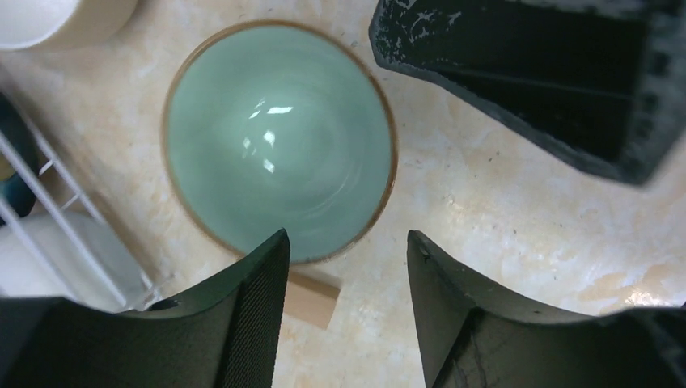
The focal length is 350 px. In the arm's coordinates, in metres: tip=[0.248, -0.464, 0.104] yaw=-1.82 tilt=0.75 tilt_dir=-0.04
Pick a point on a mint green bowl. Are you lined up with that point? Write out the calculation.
Mint green bowl: pixel (279, 131)
Going straight down, the gripper lands at: (373, 205)
Gap right in the picture: about -0.054 m
Gap up in the picture: about 0.047 m
Picture right, in the arm's axes = (cos(yaw), sin(yaw)) = (cos(-1.82), sin(-1.82)) = (-0.247, -0.969)
Picture up, in the arm's axes = (-sin(yaw), cos(yaw)) = (0.969, -0.247)
Move = gap right * picture right + gap up * picture up = -0.054 * (-0.247, -0.969) + 0.047 * (0.969, -0.247) = (0.059, 0.041) m
Target = tip + move = (0.248, -0.464) + (0.059, 0.041) = (0.307, -0.423) m
Distance to move = sqrt(0.059^2 + 0.041^2) = 0.072 m
Lined up (within 0.02 m)? 0.072 >= 0.02, so no
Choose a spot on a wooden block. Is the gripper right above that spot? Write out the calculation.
Wooden block: pixel (311, 294)
Going straight down, the gripper lands at: (373, 205)
Gap right in the picture: about -0.040 m
Gap up in the picture: about -0.061 m
Picture right, in the arm's axes = (cos(yaw), sin(yaw)) = (cos(-1.82), sin(-1.82)) = (-0.247, -0.969)
Picture up, in the arm's axes = (-sin(yaw), cos(yaw)) = (0.969, -0.247)
Move = gap right * picture right + gap up * picture up = -0.040 * (-0.247, -0.969) + (-0.061) * (0.969, -0.247) = (-0.049, 0.054) m
Target = tip + move = (0.248, -0.464) + (-0.049, 0.054) = (0.199, -0.410) m
Distance to move = sqrt((-0.049)^2 + 0.054^2) = 0.073 m
Lined up (within 0.02 m)? 0.073 >= 0.02, so no
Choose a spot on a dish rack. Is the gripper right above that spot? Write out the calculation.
Dish rack: pixel (129, 302)
Going straight down, the gripper lands at: (373, 205)
Gap right in the picture: about -0.149 m
Gap up in the picture: about -0.061 m
Picture right, in the arm's axes = (cos(yaw), sin(yaw)) = (cos(-1.82), sin(-1.82)) = (-0.247, -0.969)
Picture up, in the arm's axes = (-sin(yaw), cos(yaw)) = (0.969, -0.247)
Move = gap right * picture right + gap up * picture up = -0.149 * (-0.247, -0.969) + (-0.061) * (0.969, -0.247) = (-0.022, 0.159) m
Target = tip + move = (0.248, -0.464) + (-0.022, 0.159) = (0.226, -0.305) m
Distance to move = sqrt((-0.022)^2 + 0.159^2) = 0.161 m
Lined up (within 0.02 m)? 0.161 >= 0.02, so no
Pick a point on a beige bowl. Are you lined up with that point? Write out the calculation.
Beige bowl: pixel (39, 19)
Going straight down, the gripper lands at: (373, 205)
Gap right in the picture: about -0.204 m
Gap up in the picture: about 0.115 m
Picture right, in the arm's axes = (cos(yaw), sin(yaw)) = (cos(-1.82), sin(-1.82)) = (-0.247, -0.969)
Picture up, in the arm's axes = (-sin(yaw), cos(yaw)) = (0.969, -0.247)
Move = gap right * picture right + gap up * picture up = -0.204 * (-0.247, -0.969) + 0.115 * (0.969, -0.247) = (0.162, 0.169) m
Target = tip + move = (0.248, -0.464) + (0.162, 0.169) = (0.410, -0.295) m
Distance to move = sqrt(0.162^2 + 0.169^2) = 0.234 m
Lined up (within 0.02 m)? 0.234 >= 0.02, so no
